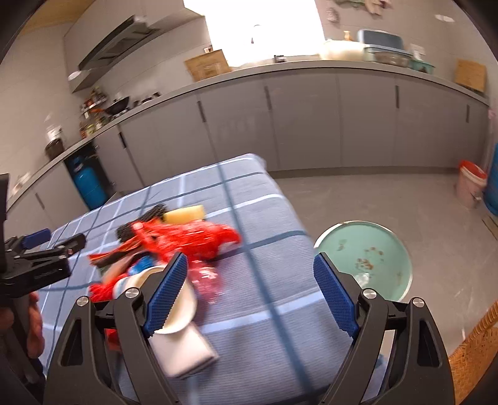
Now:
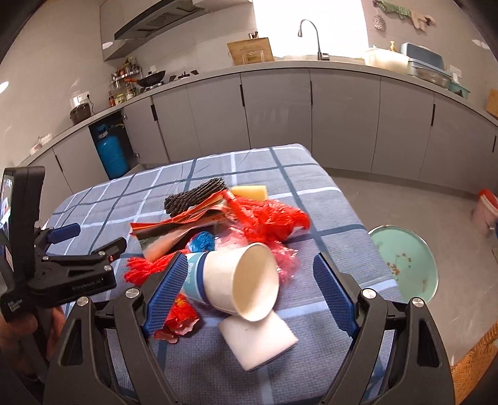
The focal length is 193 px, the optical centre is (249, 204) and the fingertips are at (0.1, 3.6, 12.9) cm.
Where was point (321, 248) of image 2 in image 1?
[252, 261]
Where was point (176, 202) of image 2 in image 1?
[125, 232]
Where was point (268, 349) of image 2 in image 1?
[184, 360]
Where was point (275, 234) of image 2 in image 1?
[195, 254]
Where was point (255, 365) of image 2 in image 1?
[176, 373]
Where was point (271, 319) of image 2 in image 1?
[189, 333]
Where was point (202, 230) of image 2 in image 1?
[144, 255]
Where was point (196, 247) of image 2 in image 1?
[136, 271]
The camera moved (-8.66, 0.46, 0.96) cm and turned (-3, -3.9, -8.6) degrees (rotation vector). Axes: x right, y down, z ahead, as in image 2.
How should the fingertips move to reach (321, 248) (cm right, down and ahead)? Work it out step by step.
Same point in image 1: (252, 261)
Lens distortion: too large to triangulate
Estimated depth ~ 23.8 cm
Right of the camera ~ 9.6 cm
Down from the camera ~ 5.7 cm
From the fingertips = (right, down, depth) - fingertips = (9.6, 5.7, 23.8) - (0.1, 3.6, 12.9) = (9.5, 2.1, 10.9) cm
Between the fingers? no
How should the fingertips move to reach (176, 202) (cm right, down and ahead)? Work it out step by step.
Same point in image 1: (125, 232)
Lens distortion: too large to triangulate
Estimated depth ~ 29.3 cm
Right of the camera ~ -11.7 cm
Down from the camera ~ -0.3 cm
From the fingertips = (right, down, depth) - fingertips = (-11.7, -0.3, 29.3) - (0.1, 3.6, 12.9) = (-11.8, -3.9, 16.4) cm
Between the fingers? no
